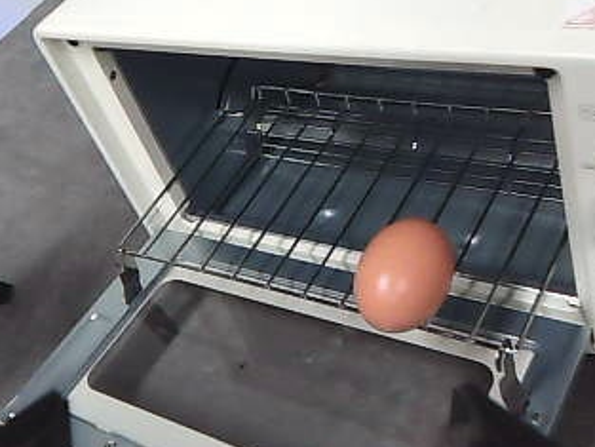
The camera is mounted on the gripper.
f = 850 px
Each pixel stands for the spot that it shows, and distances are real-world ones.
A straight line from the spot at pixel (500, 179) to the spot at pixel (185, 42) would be 8.4 inches long.
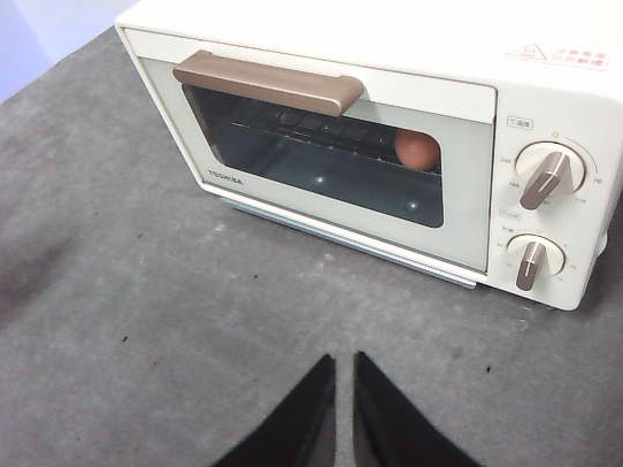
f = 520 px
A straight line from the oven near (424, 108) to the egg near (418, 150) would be 1.6 inches long.
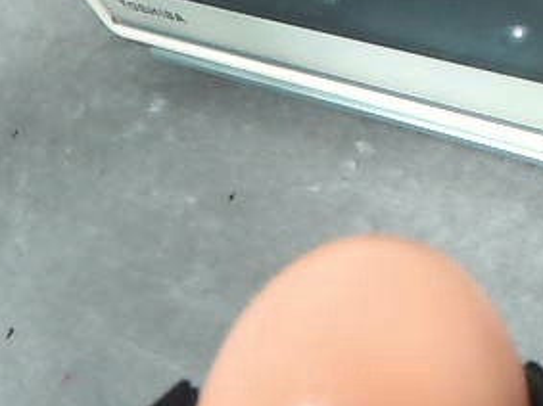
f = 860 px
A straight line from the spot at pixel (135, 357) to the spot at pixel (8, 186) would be 5.3 inches long.
